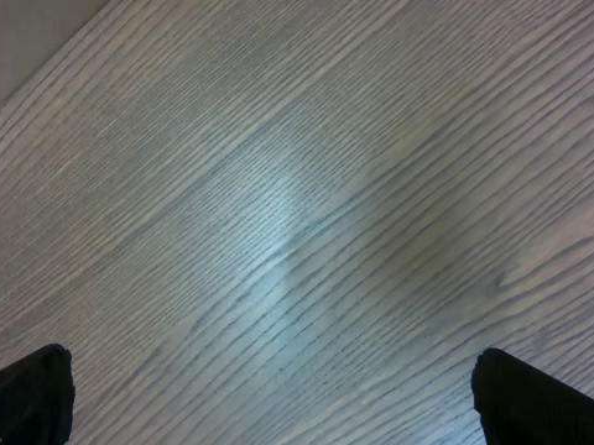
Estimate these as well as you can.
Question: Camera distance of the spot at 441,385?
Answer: 30.8 cm.

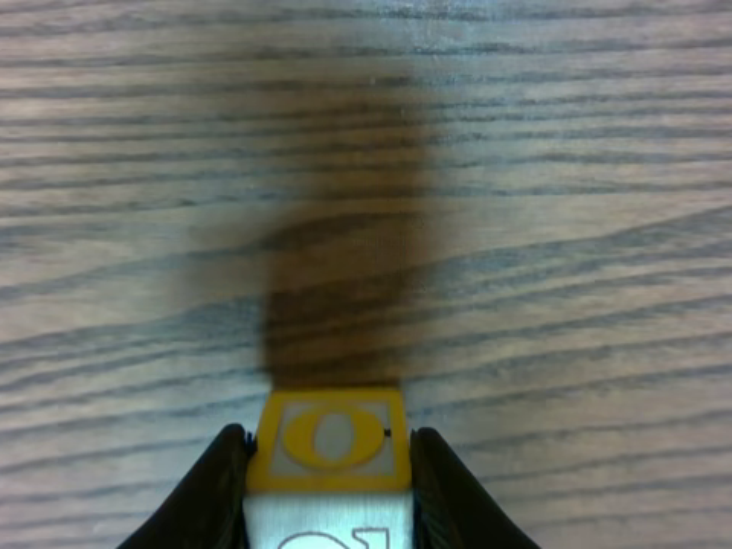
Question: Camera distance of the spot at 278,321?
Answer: 10.7 cm.

